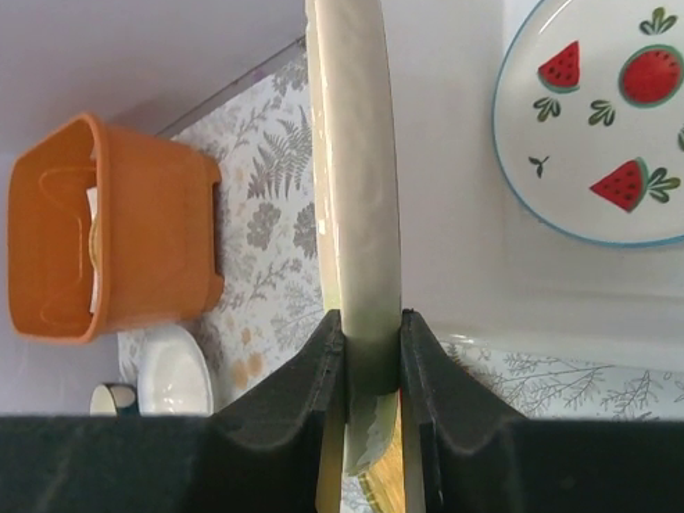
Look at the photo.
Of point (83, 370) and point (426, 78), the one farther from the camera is point (83, 370).
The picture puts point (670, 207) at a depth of 30.9 centimetres.
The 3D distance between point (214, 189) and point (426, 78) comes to 44.4 centimetres.
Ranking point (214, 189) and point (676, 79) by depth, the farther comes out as point (214, 189).
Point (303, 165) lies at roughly 63.4 centimetres from the camera.
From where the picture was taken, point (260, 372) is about 68.9 centimetres away.
